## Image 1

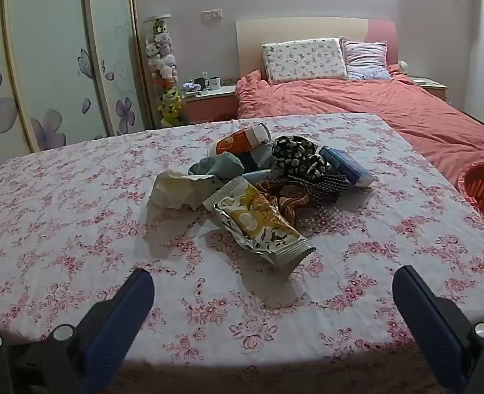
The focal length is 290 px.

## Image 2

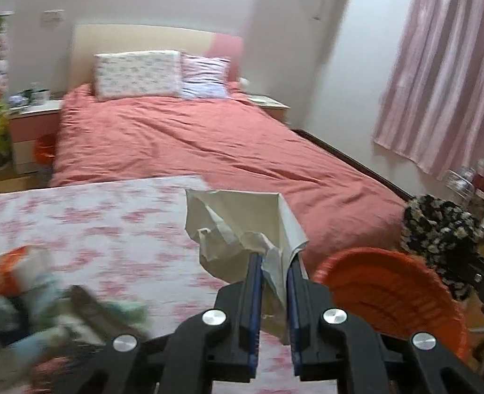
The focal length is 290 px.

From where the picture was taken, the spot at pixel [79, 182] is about 967 mm away.
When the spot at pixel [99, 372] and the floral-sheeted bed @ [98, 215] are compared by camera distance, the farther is the floral-sheeted bed @ [98, 215].
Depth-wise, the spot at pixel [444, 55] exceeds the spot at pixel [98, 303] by 1542 mm.
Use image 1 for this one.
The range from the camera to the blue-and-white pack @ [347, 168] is 361 mm.
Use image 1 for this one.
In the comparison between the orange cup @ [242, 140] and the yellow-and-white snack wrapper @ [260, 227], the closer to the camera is the yellow-and-white snack wrapper.
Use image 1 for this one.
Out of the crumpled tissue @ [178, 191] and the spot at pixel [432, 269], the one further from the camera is the crumpled tissue @ [178, 191].
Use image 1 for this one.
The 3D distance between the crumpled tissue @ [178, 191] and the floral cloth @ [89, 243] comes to 146 mm.
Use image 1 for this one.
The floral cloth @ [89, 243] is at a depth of 350 mm.
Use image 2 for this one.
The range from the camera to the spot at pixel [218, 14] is 2188 mm.
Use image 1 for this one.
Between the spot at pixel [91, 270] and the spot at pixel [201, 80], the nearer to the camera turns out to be the spot at pixel [91, 270].
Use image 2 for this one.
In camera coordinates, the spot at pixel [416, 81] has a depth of 2092 mm.
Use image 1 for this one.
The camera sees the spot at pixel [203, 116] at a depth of 2286 mm.
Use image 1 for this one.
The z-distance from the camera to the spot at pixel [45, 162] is 652 mm.
